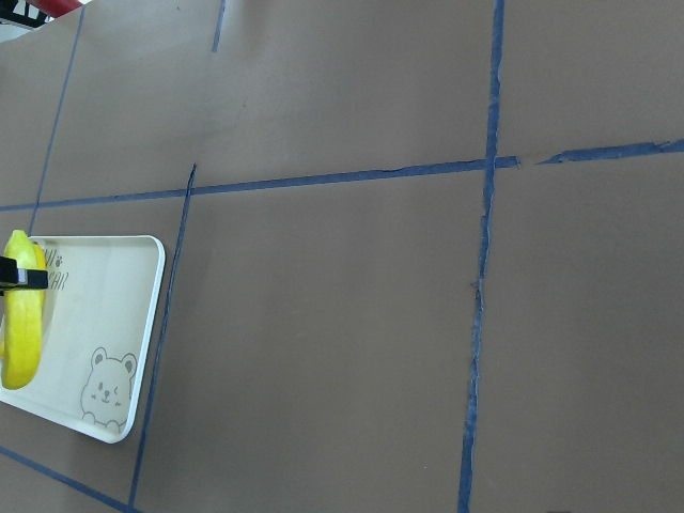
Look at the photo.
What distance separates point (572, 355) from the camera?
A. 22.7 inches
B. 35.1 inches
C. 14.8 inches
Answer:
C.
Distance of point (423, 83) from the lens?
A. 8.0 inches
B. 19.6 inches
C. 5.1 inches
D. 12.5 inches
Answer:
B.
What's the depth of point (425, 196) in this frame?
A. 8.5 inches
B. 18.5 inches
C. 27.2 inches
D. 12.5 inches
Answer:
B.
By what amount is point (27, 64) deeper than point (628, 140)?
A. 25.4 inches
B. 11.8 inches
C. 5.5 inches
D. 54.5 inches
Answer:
A.
